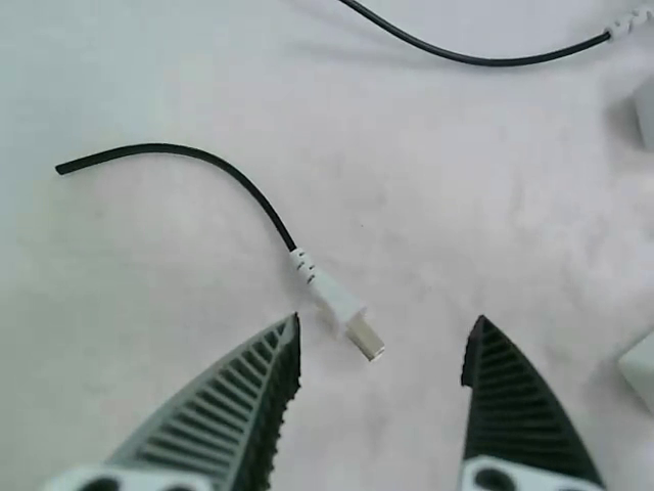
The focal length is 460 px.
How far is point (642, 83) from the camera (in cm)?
19.9
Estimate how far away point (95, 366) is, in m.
0.191
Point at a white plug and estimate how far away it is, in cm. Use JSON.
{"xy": [343, 309], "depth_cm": 16.9}
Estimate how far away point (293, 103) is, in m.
0.208
